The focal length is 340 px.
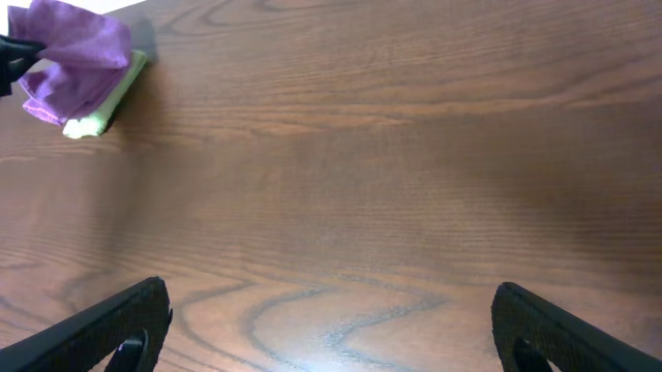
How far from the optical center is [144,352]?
0.274 feet

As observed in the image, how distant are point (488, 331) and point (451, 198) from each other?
0.116 meters

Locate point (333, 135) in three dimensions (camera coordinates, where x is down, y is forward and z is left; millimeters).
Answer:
(-56, 390, -7)

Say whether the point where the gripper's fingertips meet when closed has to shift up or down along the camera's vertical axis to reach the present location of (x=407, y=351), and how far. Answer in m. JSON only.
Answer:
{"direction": "down", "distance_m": 0.107}

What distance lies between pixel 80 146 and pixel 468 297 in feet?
2.062

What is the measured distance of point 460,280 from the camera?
28.9 cm

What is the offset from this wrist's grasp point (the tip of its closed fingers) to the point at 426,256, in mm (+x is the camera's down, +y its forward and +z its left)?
(31, 211, -90)

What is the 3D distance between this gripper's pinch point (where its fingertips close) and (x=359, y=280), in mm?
234

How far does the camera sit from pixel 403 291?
30.2cm

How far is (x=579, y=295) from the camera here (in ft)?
0.841

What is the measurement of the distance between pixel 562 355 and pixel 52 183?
2.302ft

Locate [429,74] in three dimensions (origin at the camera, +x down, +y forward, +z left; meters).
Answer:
(-0.123, 0.374, -0.114)

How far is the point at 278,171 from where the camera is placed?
40.0 cm

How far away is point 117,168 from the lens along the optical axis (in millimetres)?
507

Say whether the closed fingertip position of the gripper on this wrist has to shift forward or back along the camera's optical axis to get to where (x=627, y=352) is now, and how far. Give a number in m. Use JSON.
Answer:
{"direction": "back", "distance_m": 0.036}

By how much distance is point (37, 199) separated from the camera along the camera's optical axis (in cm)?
55.1

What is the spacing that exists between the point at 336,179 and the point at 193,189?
7.74 inches

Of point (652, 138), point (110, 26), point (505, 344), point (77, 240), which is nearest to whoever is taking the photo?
point (505, 344)

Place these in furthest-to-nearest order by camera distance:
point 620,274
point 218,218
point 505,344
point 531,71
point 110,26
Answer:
point 110,26
point 218,218
point 531,71
point 620,274
point 505,344

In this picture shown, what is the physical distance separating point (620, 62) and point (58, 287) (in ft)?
2.326

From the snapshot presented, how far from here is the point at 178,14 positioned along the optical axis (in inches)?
23.76

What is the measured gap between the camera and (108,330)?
0.070 metres

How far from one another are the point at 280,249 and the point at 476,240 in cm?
19.4

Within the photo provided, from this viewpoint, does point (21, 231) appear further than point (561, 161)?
Yes

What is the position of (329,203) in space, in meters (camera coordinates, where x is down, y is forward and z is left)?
(0.020, 0.361, -0.002)

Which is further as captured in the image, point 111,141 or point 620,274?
point 111,141

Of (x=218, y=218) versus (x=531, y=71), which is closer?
(x=531, y=71)
